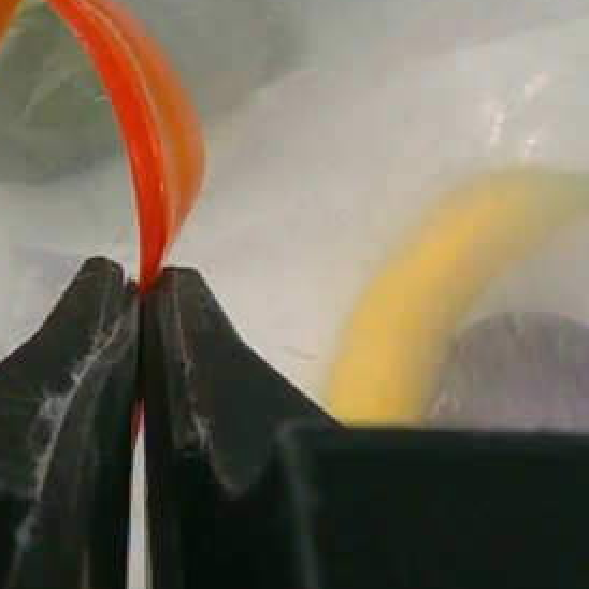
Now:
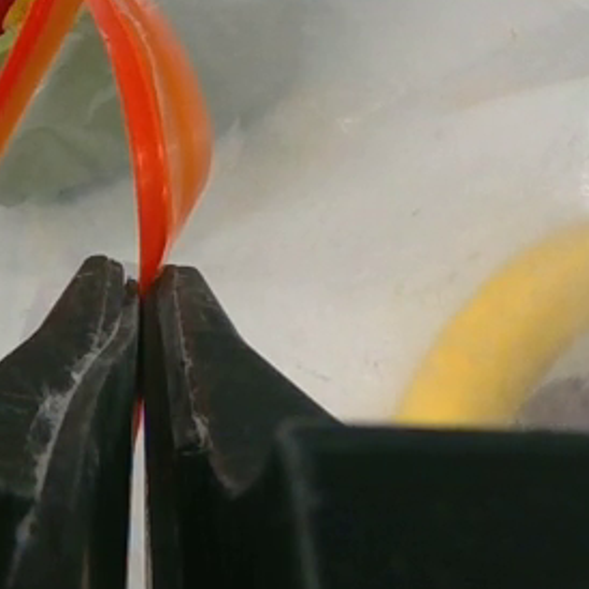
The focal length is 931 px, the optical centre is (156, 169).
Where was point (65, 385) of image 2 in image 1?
on the gripper
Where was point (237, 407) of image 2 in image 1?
on the gripper
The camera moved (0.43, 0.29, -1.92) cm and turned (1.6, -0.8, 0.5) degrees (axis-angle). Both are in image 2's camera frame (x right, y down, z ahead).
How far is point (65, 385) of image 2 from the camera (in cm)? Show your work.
Same point in image 1: it moves with the camera, so can't triangulate
Depth: about 9.3 cm
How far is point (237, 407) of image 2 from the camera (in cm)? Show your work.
Same point in image 1: it moves with the camera, so can't triangulate
Depth: about 8.8 cm
